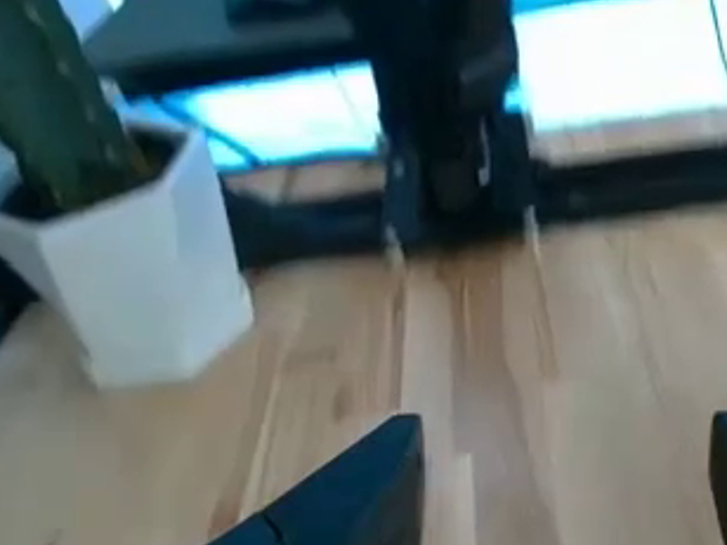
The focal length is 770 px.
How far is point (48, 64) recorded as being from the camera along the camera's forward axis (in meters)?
0.452

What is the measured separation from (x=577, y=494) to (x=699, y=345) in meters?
0.139

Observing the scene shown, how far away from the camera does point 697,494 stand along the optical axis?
0.368 metres

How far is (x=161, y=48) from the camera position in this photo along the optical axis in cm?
98.2

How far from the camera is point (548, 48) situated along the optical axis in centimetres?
330.2

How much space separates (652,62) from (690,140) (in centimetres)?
253.2

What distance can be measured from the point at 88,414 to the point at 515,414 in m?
0.288

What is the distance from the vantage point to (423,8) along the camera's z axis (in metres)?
0.518

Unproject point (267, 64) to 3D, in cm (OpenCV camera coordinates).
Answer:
(-10.8, -24.7, 95.7)

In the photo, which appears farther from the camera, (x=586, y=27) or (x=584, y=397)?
(x=586, y=27)

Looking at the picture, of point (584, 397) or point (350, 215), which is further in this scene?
point (350, 215)

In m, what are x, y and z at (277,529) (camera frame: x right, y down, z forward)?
(-0.008, 0.024, 0.072)

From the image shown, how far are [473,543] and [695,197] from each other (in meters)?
0.348

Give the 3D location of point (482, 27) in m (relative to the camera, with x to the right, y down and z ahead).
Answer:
(0.079, -0.160, 0.500)

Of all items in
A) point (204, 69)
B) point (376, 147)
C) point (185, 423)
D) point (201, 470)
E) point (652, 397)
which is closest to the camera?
point (652, 397)

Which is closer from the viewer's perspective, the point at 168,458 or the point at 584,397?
the point at 584,397

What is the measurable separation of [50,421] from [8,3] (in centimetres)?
26.6

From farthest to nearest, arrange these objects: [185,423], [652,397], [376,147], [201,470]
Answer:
[376,147] → [185,423] → [201,470] → [652,397]

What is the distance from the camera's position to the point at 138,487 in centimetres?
47.6

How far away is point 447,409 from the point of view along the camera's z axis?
0.466 meters

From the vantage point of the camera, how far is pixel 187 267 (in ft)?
1.697

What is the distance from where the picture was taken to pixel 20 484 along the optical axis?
0.504m

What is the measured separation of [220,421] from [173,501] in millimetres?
63
